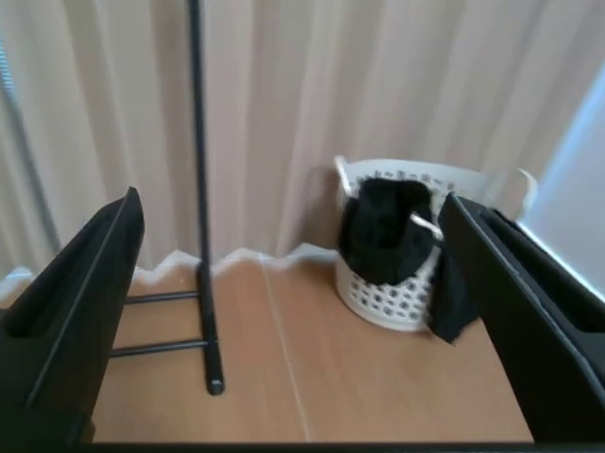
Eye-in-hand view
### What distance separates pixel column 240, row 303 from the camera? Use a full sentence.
The distance from the camera to pixel column 240, row 303 is 43.9 in.

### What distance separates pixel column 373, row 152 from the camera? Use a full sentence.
The distance from the camera to pixel column 373, row 152 is 45.1 in.

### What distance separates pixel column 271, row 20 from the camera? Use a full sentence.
The distance from the camera to pixel column 271, row 20 is 34.5 in.

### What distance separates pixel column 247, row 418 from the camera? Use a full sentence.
The distance from the camera to pixel column 247, row 418 is 33.7 in.

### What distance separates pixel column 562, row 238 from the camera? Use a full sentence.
The distance from the camera to pixel column 562, row 238 is 49.6 in.

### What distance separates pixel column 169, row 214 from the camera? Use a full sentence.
The distance from the camera to pixel column 169, row 214 is 43.6 in.

